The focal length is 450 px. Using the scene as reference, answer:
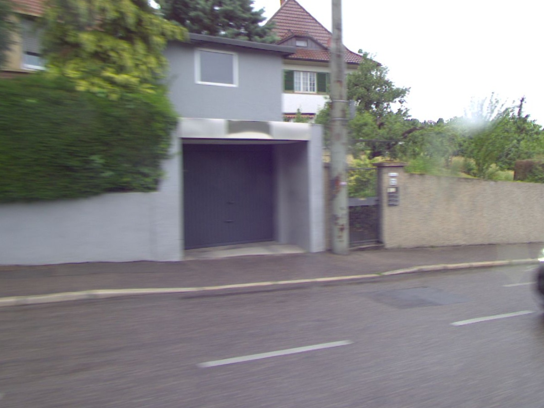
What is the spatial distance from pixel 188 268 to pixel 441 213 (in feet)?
23.2

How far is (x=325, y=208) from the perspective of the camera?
1001 cm

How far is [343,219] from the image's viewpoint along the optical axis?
9.75m

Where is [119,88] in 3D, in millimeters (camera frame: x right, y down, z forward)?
(-2644, -1939, 8078)

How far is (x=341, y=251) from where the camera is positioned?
969cm

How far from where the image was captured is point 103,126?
7.83 m

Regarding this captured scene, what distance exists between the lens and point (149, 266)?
26.8ft

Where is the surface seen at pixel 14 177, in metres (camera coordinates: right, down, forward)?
(-3.96, -0.40, 7.28)

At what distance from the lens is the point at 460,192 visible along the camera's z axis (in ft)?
39.3

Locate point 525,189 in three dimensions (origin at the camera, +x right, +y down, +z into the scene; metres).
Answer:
(7.77, -0.41, 13.24)

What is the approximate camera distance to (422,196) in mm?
11304

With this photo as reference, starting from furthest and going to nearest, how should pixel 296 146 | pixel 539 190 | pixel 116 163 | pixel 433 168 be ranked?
pixel 539 190, pixel 433 168, pixel 296 146, pixel 116 163

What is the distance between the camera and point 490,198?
12538 millimetres

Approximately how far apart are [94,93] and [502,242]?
10693 mm

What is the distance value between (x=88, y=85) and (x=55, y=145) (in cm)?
116

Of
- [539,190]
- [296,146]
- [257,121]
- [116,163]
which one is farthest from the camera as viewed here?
[539,190]

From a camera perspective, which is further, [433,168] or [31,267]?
[433,168]

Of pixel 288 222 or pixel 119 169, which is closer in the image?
pixel 119 169

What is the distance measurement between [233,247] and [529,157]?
33.6 ft

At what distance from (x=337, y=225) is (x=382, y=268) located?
1588 mm

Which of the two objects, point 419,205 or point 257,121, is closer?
point 257,121

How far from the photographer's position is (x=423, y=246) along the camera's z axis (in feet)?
35.5

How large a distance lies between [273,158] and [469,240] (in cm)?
595
